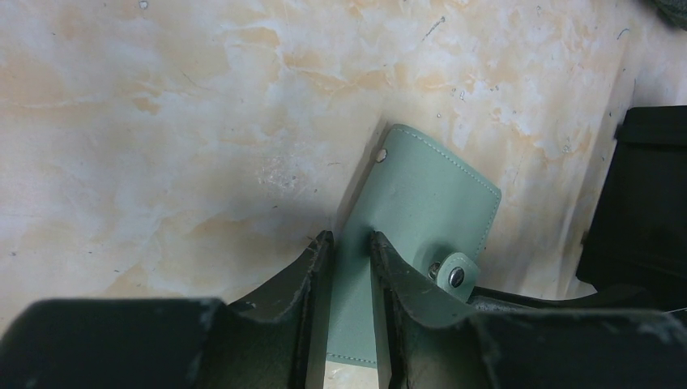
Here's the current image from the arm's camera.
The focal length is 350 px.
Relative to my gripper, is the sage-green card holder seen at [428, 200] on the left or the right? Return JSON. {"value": "right"}
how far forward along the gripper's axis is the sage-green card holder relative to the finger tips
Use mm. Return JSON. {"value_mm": 19}
